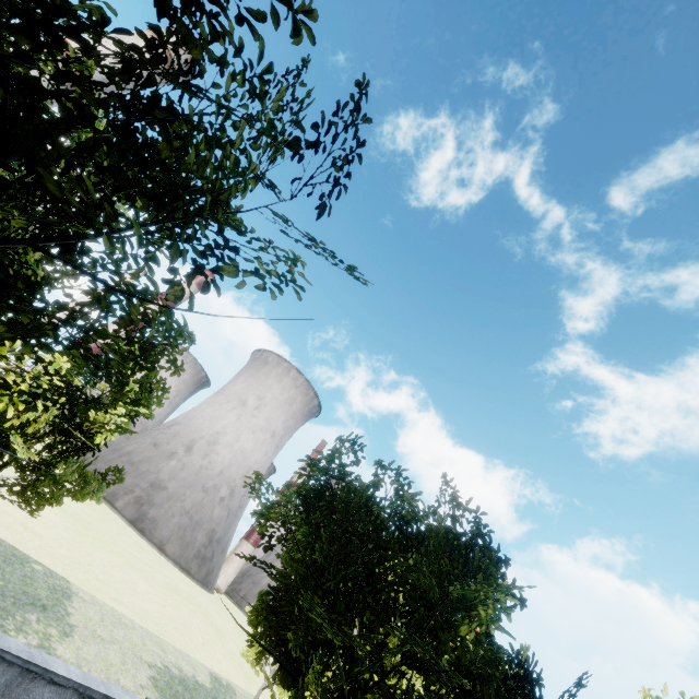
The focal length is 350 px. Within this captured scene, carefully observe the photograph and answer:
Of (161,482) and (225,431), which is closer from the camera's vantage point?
(161,482)

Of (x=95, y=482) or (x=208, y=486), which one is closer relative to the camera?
(x=95, y=482)

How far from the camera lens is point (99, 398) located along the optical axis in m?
10.1

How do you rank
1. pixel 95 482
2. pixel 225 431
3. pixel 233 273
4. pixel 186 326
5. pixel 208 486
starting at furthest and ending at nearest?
pixel 225 431, pixel 208 486, pixel 95 482, pixel 233 273, pixel 186 326

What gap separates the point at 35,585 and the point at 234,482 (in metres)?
61.1

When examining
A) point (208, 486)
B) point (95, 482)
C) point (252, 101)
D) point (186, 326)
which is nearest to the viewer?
point (186, 326)

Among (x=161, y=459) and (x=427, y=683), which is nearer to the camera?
(x=427, y=683)

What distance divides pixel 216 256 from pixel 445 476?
29.7ft

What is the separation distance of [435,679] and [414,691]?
3.72 ft

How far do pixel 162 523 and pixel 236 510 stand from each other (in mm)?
16431

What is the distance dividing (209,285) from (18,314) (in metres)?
2.35

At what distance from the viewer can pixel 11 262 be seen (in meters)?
4.36

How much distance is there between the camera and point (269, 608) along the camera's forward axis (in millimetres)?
9242

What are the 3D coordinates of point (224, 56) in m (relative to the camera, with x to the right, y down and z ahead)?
(-1.64, -3.85, 4.59)

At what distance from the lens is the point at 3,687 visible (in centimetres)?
187

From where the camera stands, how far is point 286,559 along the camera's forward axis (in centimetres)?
884

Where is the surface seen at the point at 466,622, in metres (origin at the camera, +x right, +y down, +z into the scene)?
(2.50, 5.80, 7.43)

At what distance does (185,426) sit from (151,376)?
69657mm

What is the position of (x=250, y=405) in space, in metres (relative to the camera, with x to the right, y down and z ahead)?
(-22.45, 12.77, 79.38)

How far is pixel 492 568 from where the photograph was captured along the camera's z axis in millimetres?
9922

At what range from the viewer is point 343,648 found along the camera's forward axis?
8.27 metres

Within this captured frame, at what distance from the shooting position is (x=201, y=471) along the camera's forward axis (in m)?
67.2

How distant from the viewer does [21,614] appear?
11.5 meters
